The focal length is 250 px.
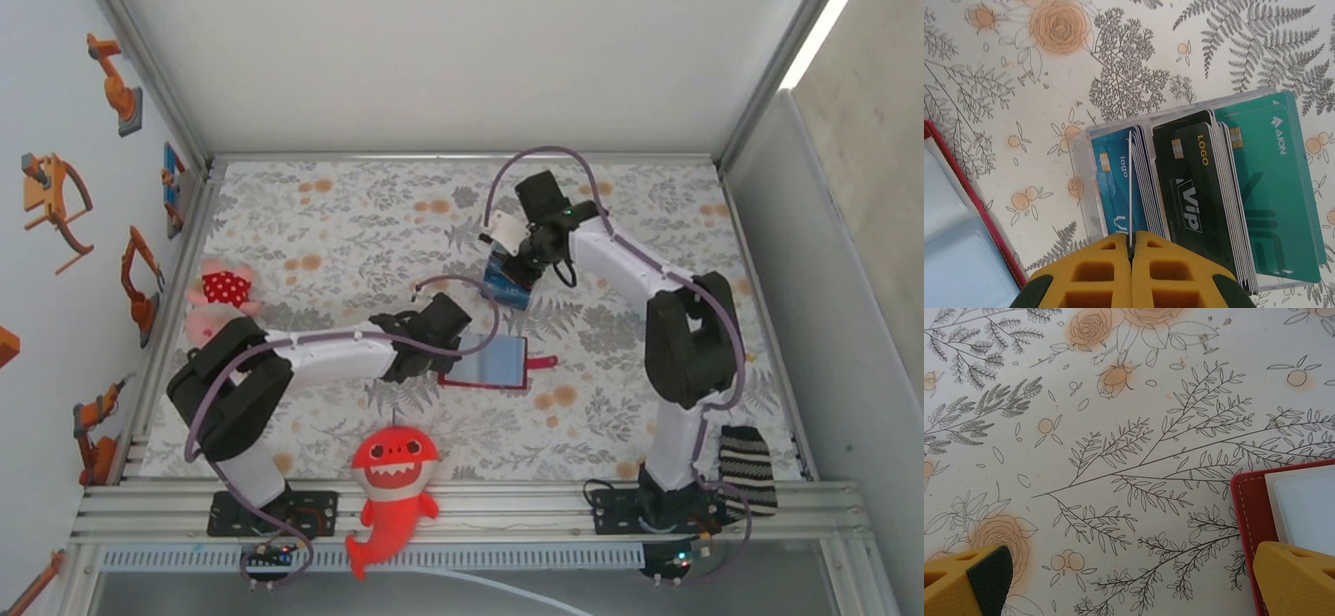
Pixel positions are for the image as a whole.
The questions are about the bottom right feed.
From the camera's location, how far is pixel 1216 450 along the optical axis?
0.123 metres

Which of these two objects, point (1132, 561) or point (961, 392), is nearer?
point (1132, 561)

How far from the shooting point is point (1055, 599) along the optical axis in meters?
0.132

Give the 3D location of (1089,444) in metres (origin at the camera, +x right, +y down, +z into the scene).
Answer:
(-0.020, -0.010, 0.140)

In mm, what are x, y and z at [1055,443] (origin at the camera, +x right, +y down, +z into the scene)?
(-41, -11, 145)

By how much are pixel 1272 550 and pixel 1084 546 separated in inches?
3.44

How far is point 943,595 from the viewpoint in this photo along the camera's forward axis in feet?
0.204

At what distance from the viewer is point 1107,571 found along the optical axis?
0.418 ft

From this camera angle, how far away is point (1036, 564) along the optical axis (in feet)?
0.449

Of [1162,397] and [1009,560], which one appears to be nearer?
[1009,560]

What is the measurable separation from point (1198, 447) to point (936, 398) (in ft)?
0.578

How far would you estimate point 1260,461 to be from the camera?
118 millimetres

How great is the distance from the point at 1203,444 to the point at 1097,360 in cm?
7.8

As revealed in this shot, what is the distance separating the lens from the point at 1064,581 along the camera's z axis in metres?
0.132

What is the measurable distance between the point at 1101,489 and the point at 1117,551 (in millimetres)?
33

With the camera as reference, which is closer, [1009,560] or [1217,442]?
[1009,560]

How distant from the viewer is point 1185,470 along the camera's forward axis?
125 mm
